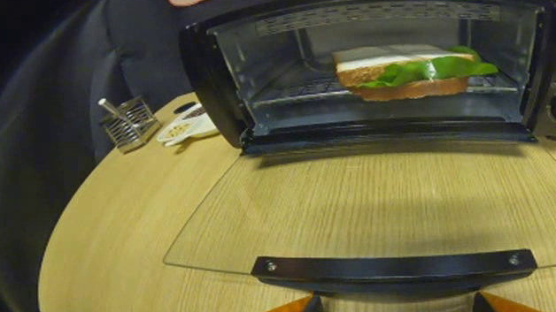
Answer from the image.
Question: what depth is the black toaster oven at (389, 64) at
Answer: 19.5 centimeters

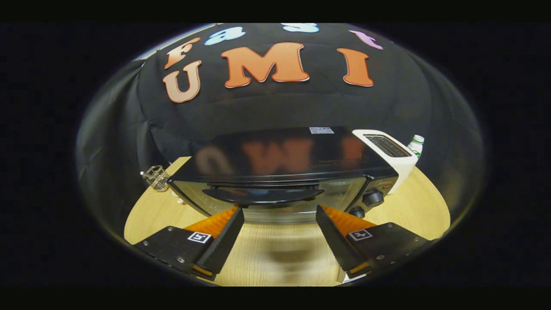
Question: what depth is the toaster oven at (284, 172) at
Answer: 17.8 centimeters

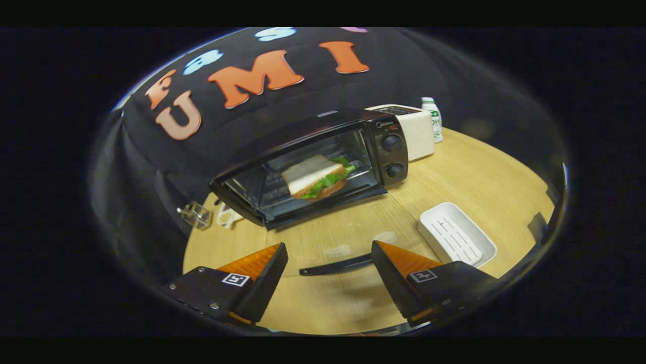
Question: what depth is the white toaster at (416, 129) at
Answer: 32.9 centimeters

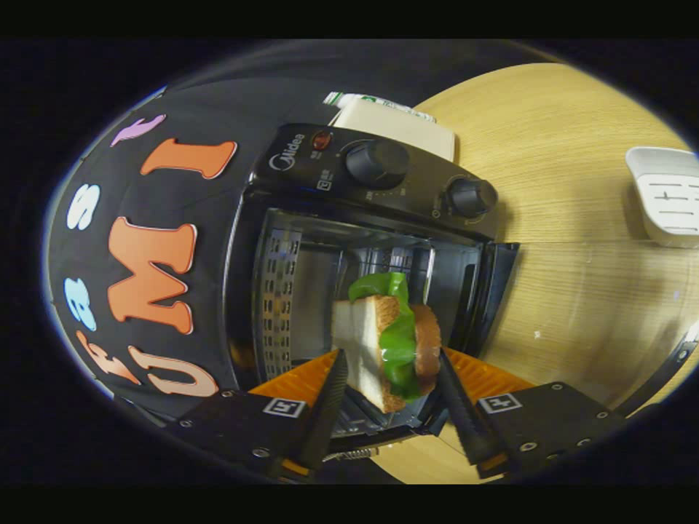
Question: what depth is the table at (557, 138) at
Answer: 12.2 centimeters

